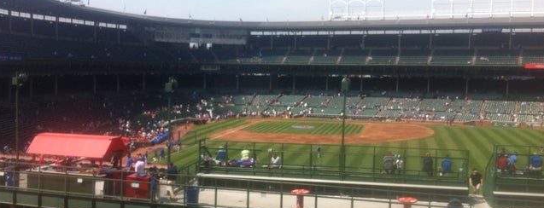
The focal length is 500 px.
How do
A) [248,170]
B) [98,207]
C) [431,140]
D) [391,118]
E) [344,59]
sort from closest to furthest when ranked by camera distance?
[98,207]
[248,170]
[431,140]
[391,118]
[344,59]

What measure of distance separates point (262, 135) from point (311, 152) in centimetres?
2584

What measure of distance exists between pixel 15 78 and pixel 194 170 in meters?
9.28

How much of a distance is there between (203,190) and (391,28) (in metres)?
60.9

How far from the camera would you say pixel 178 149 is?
116 ft

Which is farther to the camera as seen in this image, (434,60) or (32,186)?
(434,60)

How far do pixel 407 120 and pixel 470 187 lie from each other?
38.1 meters

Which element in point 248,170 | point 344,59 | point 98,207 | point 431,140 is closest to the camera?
point 98,207

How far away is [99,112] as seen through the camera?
49.9 m

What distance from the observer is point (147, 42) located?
76.7m

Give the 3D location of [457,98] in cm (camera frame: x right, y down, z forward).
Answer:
(2451, -73, 6562)

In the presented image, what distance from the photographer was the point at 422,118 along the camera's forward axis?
59.4m

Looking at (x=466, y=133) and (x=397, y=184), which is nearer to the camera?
(x=397, y=184)

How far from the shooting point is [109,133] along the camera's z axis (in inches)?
1584

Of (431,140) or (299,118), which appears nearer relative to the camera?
(431,140)

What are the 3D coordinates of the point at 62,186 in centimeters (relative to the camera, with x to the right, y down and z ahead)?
(-657, 259, 1580)

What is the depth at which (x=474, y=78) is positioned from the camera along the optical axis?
219 feet

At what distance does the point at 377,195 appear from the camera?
17770 millimetres

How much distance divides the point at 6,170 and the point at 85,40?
172 feet

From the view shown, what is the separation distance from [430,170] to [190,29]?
6644 cm

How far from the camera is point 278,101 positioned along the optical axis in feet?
231

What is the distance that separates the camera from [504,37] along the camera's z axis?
70.0m

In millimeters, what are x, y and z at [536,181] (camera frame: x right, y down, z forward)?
(8969, 2618, 16738)
